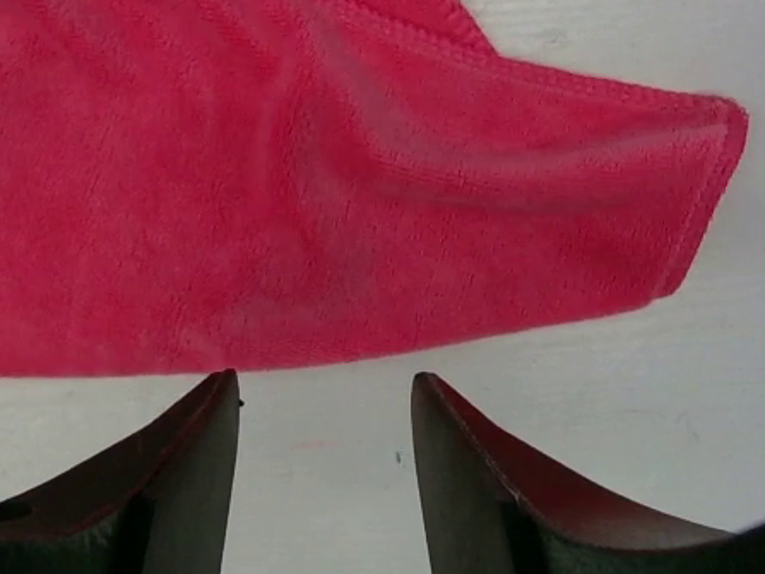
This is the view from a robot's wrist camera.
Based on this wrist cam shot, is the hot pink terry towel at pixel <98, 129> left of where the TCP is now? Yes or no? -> yes
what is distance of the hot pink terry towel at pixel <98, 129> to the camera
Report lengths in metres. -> approx. 0.215 metres
